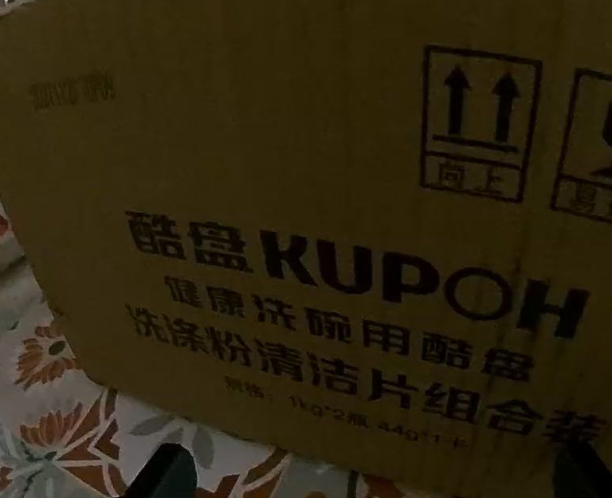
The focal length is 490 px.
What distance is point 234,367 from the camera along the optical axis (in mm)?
134

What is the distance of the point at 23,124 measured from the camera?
0.366 ft

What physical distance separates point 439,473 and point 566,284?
7.9 centimetres

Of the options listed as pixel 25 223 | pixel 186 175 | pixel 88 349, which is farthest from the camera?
pixel 88 349

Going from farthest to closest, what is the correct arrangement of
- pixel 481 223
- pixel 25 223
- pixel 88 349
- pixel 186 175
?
pixel 88 349
pixel 25 223
pixel 186 175
pixel 481 223

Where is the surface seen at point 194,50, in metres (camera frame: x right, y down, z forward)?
(-0.020, -0.035, 0.081)

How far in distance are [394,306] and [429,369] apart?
1.9cm

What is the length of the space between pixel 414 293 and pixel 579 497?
5.6 centimetres

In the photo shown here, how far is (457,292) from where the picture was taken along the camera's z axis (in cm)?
8.7

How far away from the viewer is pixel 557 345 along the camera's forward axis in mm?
84

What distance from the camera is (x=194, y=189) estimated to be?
0.10 metres

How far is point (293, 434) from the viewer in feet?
0.48

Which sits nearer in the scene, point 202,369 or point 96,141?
point 96,141

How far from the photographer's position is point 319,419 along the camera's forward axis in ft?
0.44

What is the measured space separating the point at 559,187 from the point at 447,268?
0.085 feet

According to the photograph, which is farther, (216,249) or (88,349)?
(88,349)

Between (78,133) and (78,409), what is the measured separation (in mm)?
135

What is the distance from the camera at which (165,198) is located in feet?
0.34

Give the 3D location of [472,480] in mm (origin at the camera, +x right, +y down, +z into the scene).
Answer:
(47, 66, 124)

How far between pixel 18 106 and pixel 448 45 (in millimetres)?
105

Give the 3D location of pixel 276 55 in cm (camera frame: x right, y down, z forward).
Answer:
(-0.5, -3.1, 7.5)

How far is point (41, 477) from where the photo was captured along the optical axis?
162mm
